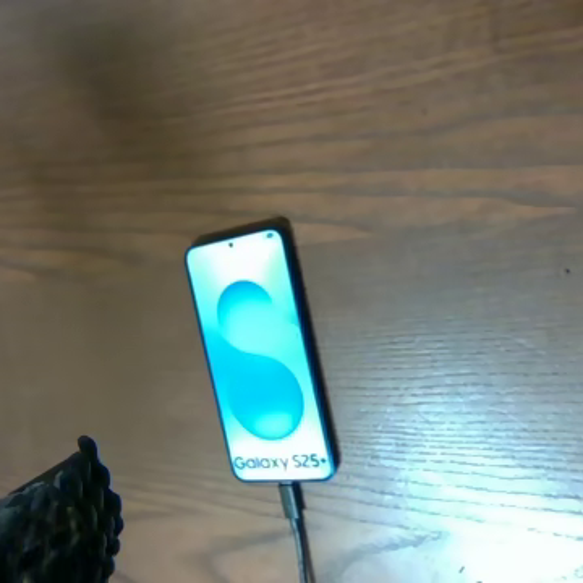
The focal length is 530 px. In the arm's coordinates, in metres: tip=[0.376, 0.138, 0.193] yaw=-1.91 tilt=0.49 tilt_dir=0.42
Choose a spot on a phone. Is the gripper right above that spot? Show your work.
Phone: at (242, 259)
Where the gripper would land: (486, 328)
Error right in the image ~ -0.144 m
Error up in the image ~ 0.035 m
Image right, in the arm's axes = (cos(yaw), sin(yaw)) = (cos(-1.91), sin(-1.91)) = (-0.333, -0.943)
Image up, in the arm's axes = (-sin(yaw), cos(yaw)) = (0.943, -0.333)
Move = error right * image right + error up * image up = -0.144 * (-0.333, -0.943) + 0.035 * (0.943, -0.333) = (0.081, 0.124) m
New position = tip + move = (0.376, 0.138) + (0.081, 0.124) = (0.457, 0.262) m
Length of the move = sqrt(0.081**2 + 0.124**2) = 0.148 m
Lined up (within 0.02 m)? 0.148 >= 0.02, so no
